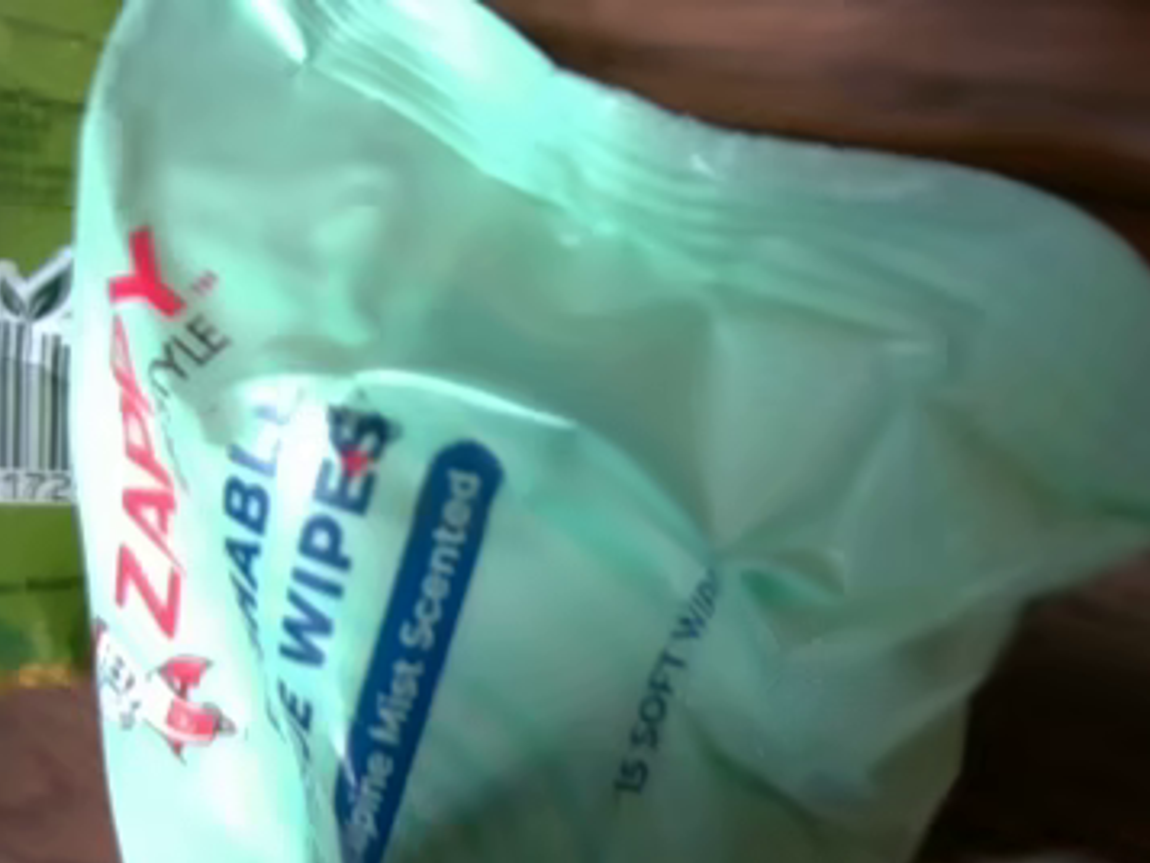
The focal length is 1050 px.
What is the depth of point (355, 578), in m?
0.068
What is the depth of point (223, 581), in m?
0.075
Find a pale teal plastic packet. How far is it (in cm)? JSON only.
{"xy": [623, 413], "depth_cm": 6.4}
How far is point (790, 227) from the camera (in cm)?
6.6
